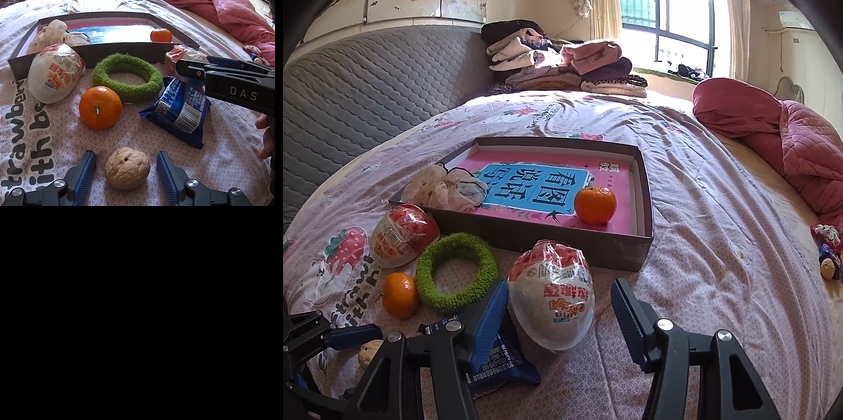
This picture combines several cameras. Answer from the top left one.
Not the length, the width: how wide is the walnut at x=127, y=168?

3.0 cm

Is the blue snack packet at x=179, y=108 nearer the camera than the walnut at x=127, y=168, or is it the reverse?

the walnut

